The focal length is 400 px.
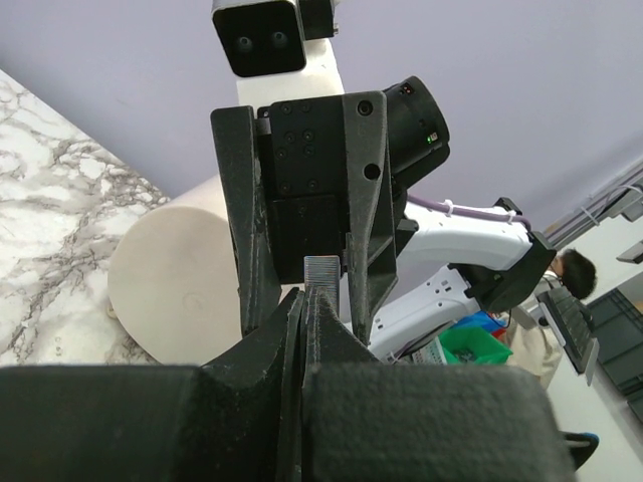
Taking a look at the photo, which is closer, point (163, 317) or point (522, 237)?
point (522, 237)

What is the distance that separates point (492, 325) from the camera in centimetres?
107.3

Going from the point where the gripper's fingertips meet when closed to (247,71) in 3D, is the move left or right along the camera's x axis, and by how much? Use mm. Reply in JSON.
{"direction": "left", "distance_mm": 35}

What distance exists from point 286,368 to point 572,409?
270.5 centimetres

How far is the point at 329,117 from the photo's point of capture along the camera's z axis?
199 mm

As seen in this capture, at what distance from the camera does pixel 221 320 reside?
454 mm

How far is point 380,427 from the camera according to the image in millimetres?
30

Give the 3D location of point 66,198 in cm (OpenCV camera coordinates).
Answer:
(-39.1, -7.3, 59.1)

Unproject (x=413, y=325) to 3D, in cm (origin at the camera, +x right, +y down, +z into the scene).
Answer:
(11.7, 10.6, 52.4)

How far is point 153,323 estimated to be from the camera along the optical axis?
47.9 centimetres

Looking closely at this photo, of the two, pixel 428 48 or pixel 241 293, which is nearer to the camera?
pixel 241 293

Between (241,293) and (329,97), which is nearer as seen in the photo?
(241,293)

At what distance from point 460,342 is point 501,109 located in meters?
0.639

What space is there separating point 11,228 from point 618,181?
935 mm

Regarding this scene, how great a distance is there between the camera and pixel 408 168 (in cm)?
29.8

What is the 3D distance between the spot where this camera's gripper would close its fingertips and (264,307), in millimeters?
26

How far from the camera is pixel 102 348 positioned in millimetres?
479

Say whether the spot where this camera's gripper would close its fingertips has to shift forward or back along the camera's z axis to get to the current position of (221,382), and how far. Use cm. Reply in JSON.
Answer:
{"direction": "back", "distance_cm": 10.8}

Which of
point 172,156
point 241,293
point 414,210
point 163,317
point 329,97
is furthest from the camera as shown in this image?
point 172,156

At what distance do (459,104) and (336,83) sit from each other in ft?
1.770

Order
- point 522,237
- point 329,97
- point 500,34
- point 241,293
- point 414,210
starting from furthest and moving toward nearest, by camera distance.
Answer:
point 500,34
point 522,237
point 414,210
point 329,97
point 241,293

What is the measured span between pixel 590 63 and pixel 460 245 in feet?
1.503

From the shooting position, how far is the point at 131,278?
0.455 meters

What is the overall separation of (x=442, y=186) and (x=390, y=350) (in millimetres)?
355

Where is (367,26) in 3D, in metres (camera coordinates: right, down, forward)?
(0.067, -0.351, 0.624)

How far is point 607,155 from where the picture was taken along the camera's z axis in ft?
2.253

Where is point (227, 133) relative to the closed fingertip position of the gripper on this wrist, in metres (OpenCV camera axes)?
(-0.041, -0.074, 0.044)
